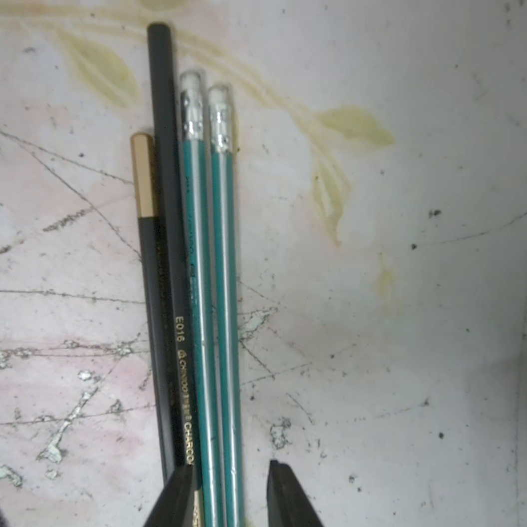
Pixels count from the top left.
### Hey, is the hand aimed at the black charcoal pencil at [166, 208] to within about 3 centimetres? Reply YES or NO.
NO.

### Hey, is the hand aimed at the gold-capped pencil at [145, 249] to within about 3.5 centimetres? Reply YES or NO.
NO.

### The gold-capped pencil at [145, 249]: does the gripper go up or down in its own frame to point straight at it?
Up.

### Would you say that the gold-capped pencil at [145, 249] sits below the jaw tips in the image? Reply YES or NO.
NO.

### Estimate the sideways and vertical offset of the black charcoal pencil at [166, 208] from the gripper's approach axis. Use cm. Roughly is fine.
Left 2 centimetres, up 6 centimetres.

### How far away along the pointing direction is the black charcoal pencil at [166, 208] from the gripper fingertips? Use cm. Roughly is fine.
5 centimetres.

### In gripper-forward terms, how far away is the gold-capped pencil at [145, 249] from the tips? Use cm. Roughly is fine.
5 centimetres.

